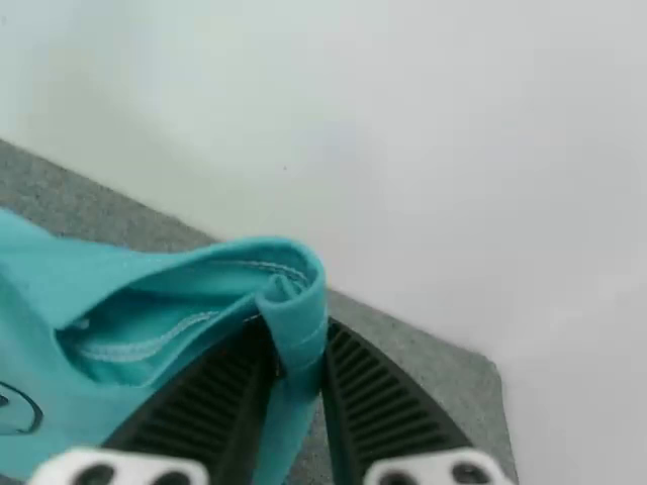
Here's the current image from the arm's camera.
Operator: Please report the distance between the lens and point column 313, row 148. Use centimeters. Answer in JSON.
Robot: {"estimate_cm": 46.0}
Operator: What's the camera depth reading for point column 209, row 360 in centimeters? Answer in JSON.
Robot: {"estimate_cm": 10.2}
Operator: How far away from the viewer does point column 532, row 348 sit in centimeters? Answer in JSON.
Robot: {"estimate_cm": 62.5}
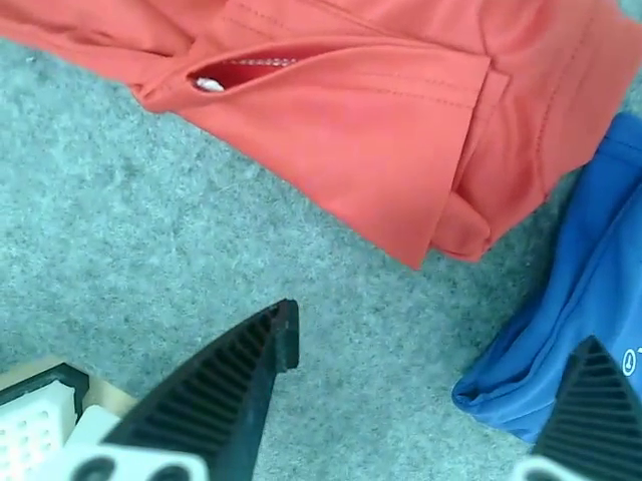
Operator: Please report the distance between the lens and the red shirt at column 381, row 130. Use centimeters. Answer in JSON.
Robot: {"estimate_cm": 18.1}
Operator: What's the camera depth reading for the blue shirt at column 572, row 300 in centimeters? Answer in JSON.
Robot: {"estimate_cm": 19.0}
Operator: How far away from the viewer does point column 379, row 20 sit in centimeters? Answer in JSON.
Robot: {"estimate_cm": 17.3}
